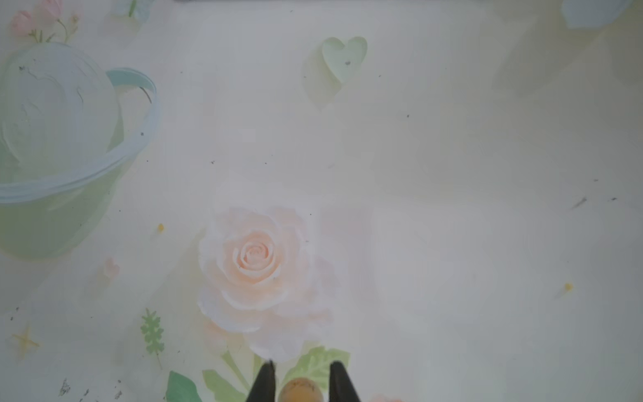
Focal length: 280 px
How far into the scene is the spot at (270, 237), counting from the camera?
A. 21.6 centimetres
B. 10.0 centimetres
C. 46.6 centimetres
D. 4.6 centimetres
A
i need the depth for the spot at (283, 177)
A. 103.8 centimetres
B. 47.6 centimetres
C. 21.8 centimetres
C
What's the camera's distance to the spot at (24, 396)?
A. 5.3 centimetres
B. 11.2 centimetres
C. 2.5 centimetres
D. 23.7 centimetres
D
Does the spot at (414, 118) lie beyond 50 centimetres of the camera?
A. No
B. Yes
A
